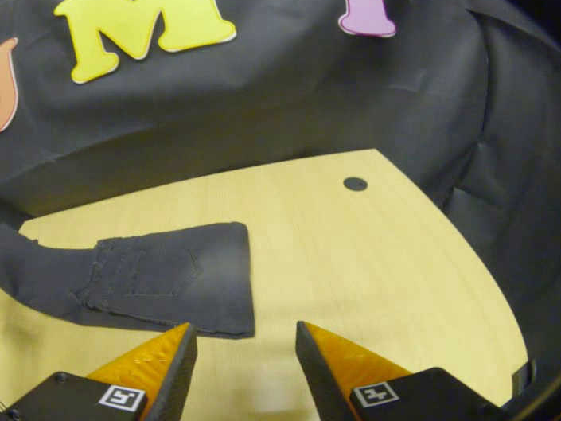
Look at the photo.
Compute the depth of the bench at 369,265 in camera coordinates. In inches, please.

15.3 inches.

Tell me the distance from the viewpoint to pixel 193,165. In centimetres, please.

60.7 centimetres.

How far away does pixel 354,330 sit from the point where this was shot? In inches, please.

11.9 inches.

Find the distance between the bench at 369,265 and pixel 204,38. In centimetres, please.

56.6 centimetres.

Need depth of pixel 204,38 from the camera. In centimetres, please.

38.8 centimetres.

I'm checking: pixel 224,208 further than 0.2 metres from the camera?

Yes.

